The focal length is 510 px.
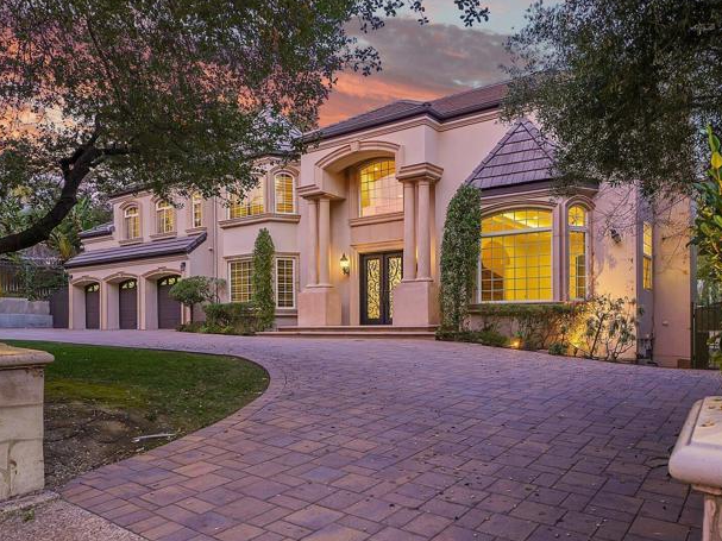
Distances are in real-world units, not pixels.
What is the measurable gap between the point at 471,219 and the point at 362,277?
5.06m

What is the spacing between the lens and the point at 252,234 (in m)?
20.0

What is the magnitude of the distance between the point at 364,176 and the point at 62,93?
36.0ft

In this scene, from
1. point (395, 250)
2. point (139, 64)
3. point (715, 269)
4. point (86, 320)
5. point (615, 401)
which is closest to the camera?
point (715, 269)

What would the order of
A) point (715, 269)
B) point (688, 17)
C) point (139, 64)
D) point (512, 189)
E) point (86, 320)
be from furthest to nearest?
point (86, 320), point (512, 189), point (139, 64), point (688, 17), point (715, 269)

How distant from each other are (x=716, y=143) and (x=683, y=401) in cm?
546

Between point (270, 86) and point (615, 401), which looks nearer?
point (615, 401)

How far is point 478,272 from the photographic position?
14.2 metres

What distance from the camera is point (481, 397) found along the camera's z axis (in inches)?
251

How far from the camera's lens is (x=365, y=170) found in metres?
18.1

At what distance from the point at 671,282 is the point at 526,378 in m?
7.23

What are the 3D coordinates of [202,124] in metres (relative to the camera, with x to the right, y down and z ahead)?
(-2.28, -2.10, 7.87)

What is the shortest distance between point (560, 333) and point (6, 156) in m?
11.9

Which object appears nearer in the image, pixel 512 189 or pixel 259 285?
pixel 512 189

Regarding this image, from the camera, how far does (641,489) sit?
10.9 feet

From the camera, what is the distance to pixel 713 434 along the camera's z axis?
3.97ft

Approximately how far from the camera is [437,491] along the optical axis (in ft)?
11.2

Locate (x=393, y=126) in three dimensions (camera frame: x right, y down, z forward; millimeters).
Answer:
(1074, -4404, 16291)

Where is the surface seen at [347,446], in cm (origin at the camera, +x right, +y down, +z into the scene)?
(-11, 161, 448)

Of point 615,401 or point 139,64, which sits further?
point 139,64

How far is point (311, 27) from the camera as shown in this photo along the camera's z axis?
6.40 m

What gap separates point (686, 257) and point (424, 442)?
36.3 feet

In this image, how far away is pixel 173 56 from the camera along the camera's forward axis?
24.3 ft
